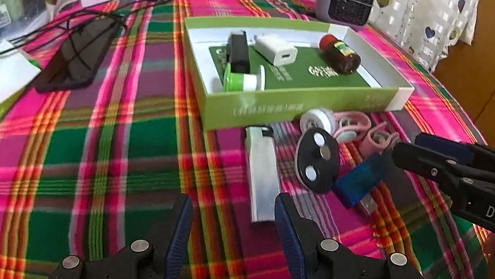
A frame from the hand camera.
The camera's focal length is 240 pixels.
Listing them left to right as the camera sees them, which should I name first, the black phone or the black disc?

The black phone.

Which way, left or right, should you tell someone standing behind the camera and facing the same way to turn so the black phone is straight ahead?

Left.

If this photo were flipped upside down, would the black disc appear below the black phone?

No.

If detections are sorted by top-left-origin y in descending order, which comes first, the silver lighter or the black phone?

The silver lighter.

